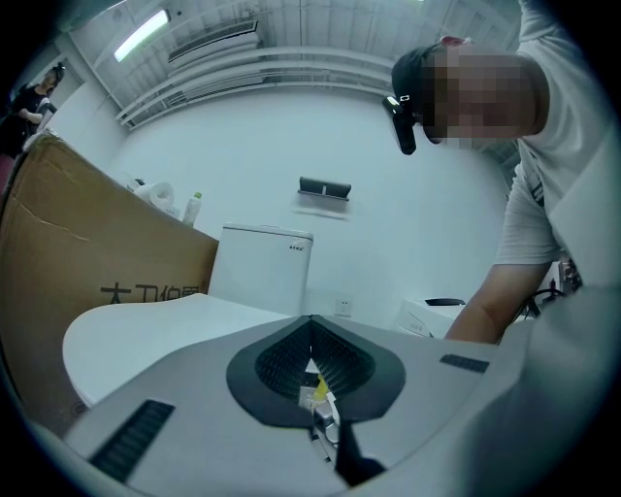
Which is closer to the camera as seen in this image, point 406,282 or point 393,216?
point 406,282

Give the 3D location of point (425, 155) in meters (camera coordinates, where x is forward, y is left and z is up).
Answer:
(0.978, -1.027, 0.804)

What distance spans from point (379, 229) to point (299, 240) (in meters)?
0.531

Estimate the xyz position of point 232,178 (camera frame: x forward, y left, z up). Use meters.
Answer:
(0.877, 0.527, 0.463)

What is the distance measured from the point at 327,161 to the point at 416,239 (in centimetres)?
76.8

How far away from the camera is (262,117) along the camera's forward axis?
104.9 cm

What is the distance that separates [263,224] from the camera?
0.800 m

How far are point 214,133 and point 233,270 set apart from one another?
1.385 m

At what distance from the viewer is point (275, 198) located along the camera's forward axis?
2.748 ft

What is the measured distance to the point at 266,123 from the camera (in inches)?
40.25

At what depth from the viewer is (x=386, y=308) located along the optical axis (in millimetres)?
694

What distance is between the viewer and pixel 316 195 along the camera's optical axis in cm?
83.6

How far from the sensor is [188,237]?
1.277 ft

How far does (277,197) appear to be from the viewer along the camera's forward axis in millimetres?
839

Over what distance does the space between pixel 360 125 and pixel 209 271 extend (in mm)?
1523

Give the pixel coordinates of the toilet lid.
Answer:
(156, 330)

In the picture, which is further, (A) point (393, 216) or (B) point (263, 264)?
(A) point (393, 216)
